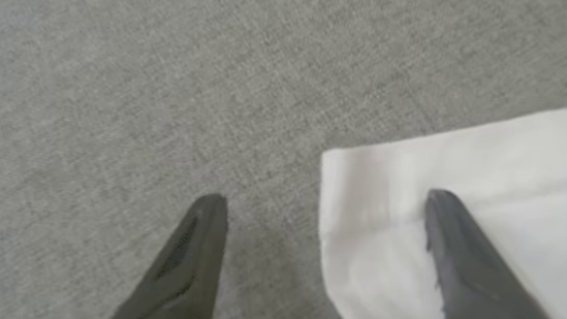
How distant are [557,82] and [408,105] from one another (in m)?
0.033

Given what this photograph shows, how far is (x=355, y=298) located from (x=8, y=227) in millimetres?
86

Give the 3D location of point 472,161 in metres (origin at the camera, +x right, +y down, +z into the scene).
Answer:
(0.040, 0.000, 0.104)

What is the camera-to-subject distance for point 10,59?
0.149 m

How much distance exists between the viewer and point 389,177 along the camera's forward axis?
0.353 ft

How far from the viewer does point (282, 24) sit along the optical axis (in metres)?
0.130

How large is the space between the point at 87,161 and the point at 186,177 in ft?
0.089

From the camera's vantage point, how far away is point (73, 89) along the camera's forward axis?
138mm

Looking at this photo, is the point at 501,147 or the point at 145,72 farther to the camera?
the point at 145,72

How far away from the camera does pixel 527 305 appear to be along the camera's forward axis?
0.072 metres

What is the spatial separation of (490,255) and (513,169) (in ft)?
0.090

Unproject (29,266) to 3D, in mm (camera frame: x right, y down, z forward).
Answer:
(-59, 25, 121)

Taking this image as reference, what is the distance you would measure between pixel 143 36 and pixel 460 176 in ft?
0.296

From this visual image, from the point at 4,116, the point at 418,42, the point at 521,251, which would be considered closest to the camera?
the point at 521,251

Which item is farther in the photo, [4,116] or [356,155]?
[4,116]

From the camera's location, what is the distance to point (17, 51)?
149 millimetres

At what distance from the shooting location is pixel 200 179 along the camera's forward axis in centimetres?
11.9

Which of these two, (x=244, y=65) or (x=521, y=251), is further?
(x=244, y=65)

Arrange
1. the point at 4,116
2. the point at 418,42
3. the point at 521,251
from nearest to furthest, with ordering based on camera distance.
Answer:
1. the point at 521,251
2. the point at 418,42
3. the point at 4,116

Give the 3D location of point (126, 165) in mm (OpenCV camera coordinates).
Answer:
(-37, 2, 125)

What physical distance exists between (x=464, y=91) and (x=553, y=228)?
0.117 feet

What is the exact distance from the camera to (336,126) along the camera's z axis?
0.116 metres

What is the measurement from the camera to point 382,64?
0.119 meters
